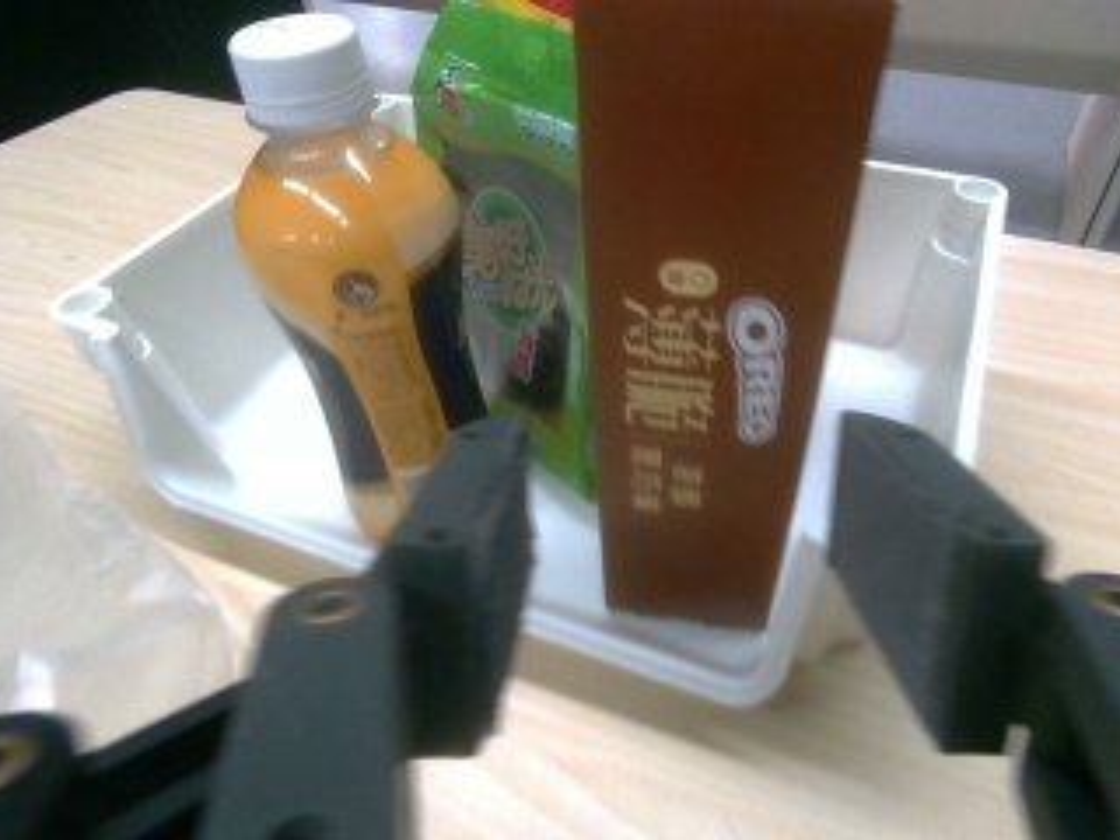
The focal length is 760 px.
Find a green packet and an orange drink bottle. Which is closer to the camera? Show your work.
Green packet: at (512, 208), depth ~ 25.4 cm
Orange drink bottle: at (337, 246), depth ~ 18.8 cm
Comparison: 18.8 < 25.4
Closer: orange drink bottle
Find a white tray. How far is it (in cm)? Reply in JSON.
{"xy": [922, 299], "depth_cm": 32.0}
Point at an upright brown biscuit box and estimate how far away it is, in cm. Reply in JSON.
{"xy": [722, 264], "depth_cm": 15.6}
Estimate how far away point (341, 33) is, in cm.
17.8
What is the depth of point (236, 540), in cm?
28.3
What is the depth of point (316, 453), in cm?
31.2
